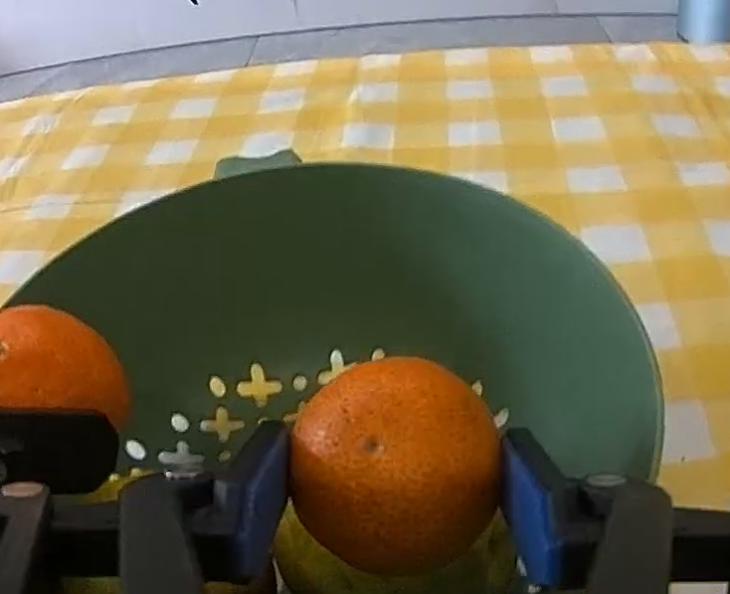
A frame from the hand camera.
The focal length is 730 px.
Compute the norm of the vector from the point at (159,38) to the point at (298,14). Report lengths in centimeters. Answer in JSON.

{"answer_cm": 34.3}

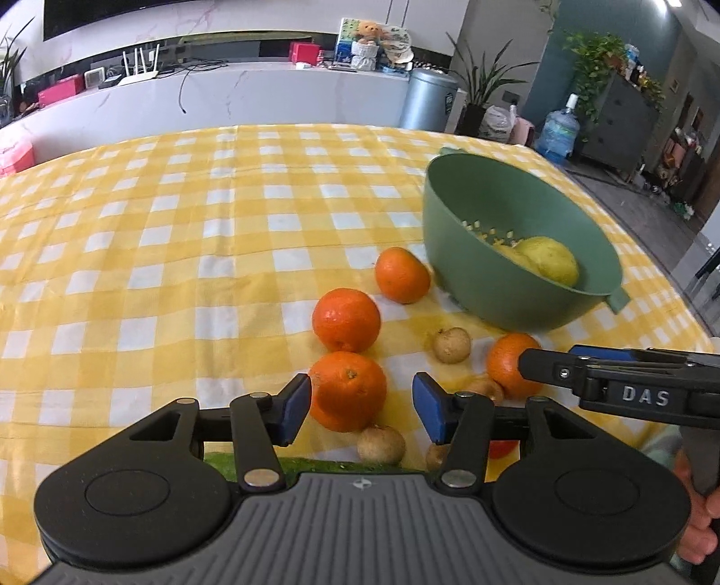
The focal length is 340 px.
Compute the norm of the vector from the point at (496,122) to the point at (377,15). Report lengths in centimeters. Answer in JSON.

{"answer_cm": 102.7}

